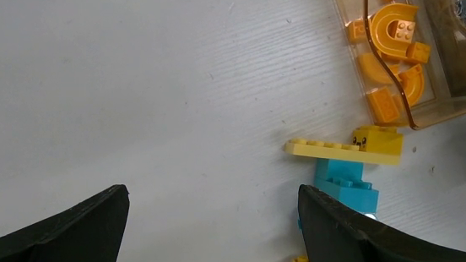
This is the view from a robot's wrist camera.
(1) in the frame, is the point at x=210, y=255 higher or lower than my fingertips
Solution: Lower
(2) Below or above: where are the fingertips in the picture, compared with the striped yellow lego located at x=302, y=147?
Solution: Below
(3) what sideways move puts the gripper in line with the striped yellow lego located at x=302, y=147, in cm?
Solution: Right 7 centimeters
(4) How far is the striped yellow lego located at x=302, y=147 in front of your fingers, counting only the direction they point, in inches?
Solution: 4 inches
